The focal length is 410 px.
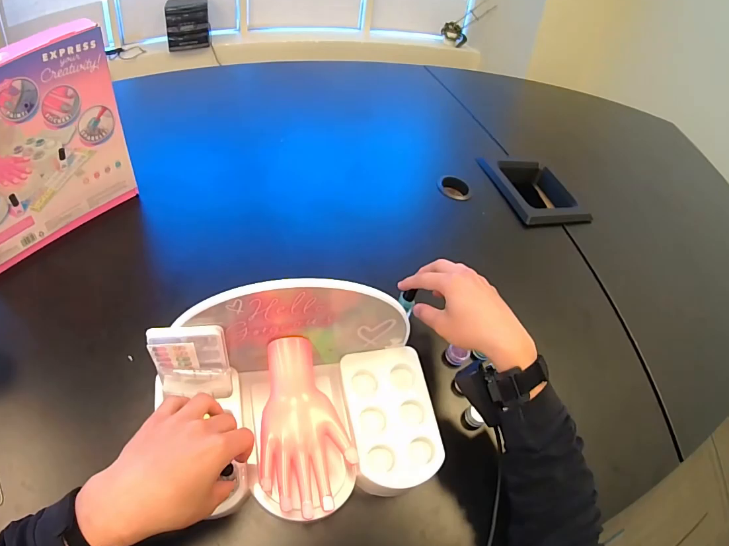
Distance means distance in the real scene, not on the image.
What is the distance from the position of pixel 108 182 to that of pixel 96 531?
0.52 metres

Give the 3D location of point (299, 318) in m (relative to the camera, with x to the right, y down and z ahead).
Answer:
(-0.057, 0.041, 0.359)

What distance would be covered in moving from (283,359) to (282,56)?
2357mm

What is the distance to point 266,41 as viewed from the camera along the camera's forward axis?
7.315ft

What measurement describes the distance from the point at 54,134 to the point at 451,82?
1.06m

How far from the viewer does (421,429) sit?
399mm

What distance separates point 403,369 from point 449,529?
7.48 inches

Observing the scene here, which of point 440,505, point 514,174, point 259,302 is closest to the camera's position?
point 259,302

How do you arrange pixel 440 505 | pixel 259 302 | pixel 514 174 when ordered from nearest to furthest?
pixel 259 302 < pixel 440 505 < pixel 514 174

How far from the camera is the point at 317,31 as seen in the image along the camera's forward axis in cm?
237.8

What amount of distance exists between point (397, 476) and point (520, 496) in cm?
13.0

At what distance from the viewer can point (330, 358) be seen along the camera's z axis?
0.44m

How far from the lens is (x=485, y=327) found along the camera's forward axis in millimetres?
381

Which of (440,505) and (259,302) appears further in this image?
(440,505)

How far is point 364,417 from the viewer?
39.8 cm

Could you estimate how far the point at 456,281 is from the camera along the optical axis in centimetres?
41.5

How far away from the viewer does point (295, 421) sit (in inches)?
13.96

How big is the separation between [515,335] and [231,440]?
0.27 meters

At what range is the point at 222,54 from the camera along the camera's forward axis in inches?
82.59

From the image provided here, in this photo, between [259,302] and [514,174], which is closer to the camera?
[259,302]

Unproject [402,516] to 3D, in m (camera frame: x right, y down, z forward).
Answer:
(0.051, 0.255, 0.374)

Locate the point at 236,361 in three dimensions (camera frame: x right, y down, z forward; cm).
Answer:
(-13.8, 9.7, 42.3)
